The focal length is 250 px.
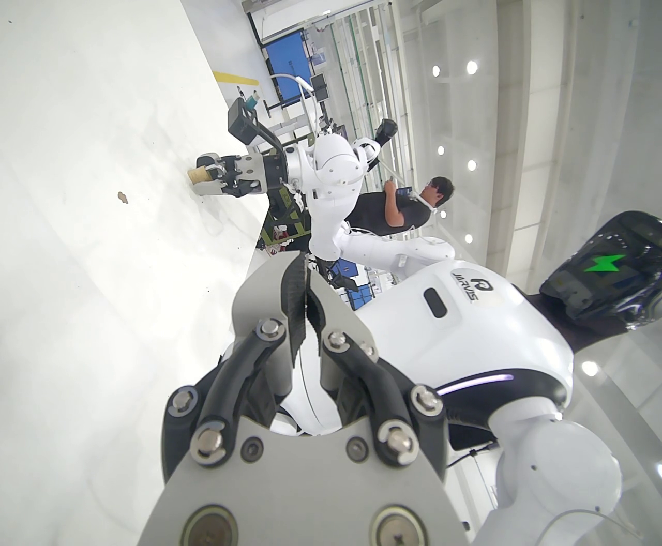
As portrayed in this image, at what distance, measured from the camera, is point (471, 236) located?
4971 millimetres

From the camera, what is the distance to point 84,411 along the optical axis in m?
0.177

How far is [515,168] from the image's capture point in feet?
11.589

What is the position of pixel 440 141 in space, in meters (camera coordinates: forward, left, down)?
(4.913, -2.596, -2.730)

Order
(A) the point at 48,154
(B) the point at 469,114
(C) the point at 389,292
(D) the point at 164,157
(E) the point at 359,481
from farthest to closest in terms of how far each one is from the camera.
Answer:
(B) the point at 469,114 > (C) the point at 389,292 > (D) the point at 164,157 > (A) the point at 48,154 > (E) the point at 359,481

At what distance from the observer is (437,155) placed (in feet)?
16.730

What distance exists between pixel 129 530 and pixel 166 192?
377mm

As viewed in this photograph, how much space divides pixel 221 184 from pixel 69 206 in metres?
0.236

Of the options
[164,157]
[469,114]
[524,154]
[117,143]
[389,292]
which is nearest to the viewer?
[117,143]

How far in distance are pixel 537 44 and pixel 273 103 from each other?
3.988 meters

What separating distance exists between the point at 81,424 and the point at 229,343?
0.781 feet

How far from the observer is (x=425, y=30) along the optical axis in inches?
163.92

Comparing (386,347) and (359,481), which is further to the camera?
(386,347)

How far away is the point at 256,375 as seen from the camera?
0.080 meters

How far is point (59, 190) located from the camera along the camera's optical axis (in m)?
0.205

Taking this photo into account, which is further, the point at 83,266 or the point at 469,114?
the point at 469,114

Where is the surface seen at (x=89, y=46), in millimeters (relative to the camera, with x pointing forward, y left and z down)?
(262, 273, -281)

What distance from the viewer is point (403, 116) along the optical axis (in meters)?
5.194

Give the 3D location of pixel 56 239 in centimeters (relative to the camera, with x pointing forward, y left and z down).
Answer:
(19.3, 21.6, -3.0)

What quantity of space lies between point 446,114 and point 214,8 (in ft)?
13.572

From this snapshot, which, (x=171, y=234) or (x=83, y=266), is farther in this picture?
(x=171, y=234)

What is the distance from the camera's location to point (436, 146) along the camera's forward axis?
5069 millimetres

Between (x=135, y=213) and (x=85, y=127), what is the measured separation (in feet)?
0.328
